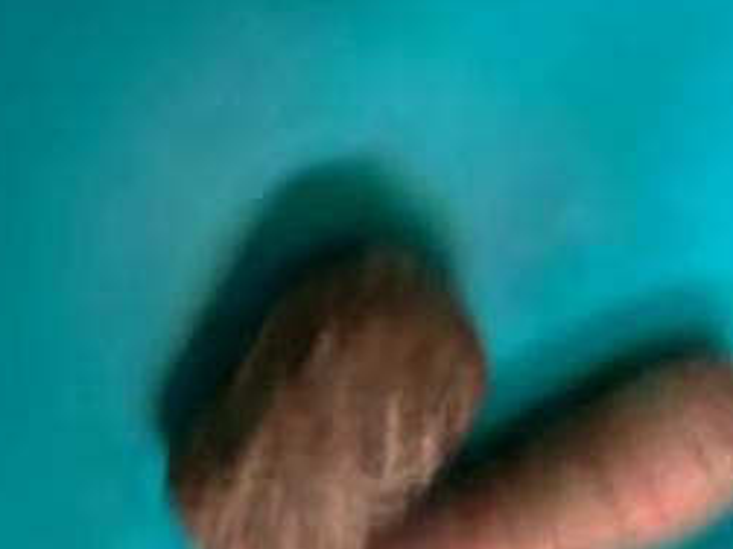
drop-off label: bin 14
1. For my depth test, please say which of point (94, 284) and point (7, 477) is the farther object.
point (7, 477)
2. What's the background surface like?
It's a plain teal surface.
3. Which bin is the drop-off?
The drop-off is bin 14.
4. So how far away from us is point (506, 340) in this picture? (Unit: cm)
16.6 centimeters
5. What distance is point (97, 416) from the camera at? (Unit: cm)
16.0 centimeters
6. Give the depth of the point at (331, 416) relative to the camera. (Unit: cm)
13.5 centimeters
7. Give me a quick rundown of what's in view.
A brown, streaky, rounded oblong object sits near the bottom of the frame, casting a dark shadow. What looks like a pinkish fingertip reaches across at the lower right, next to it. The rest is plain teal background.
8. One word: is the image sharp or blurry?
Blurry
